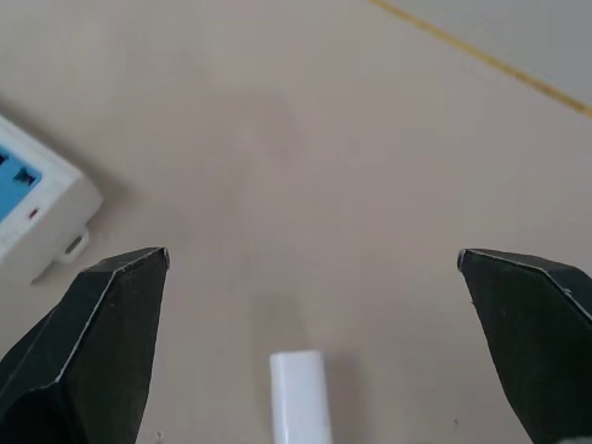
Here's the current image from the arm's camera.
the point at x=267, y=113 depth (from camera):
0.279 m
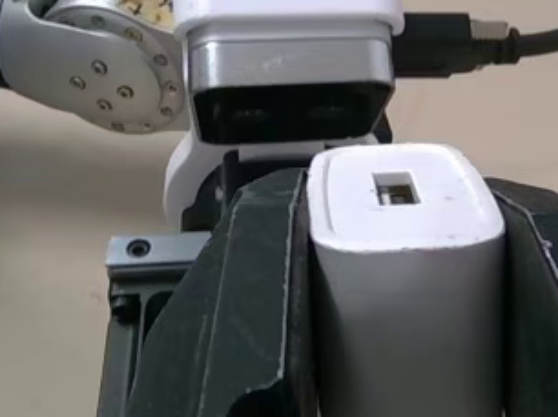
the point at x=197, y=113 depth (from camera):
0.155 m
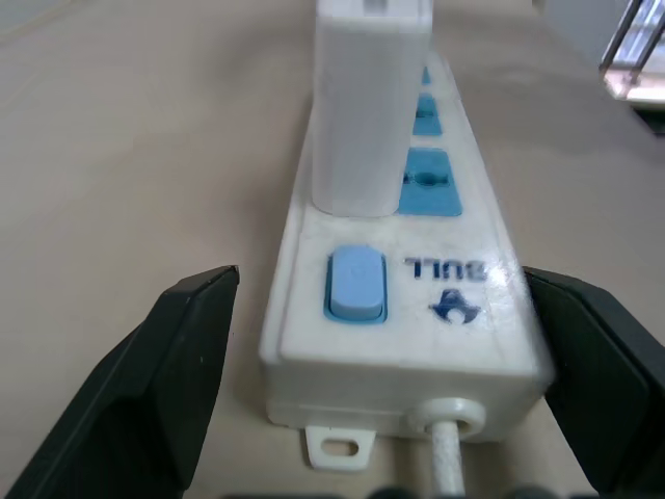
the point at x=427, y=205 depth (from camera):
0.111 m
